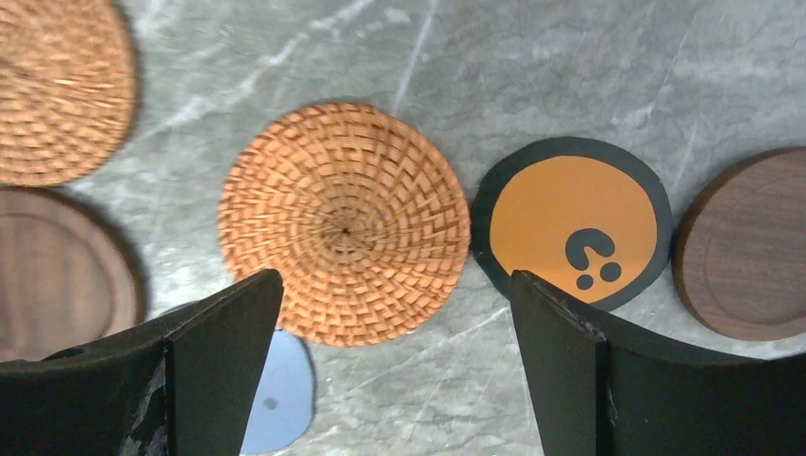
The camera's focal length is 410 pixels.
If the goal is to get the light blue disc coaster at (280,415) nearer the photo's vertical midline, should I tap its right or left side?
left
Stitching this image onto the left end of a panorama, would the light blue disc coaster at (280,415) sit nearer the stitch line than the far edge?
no
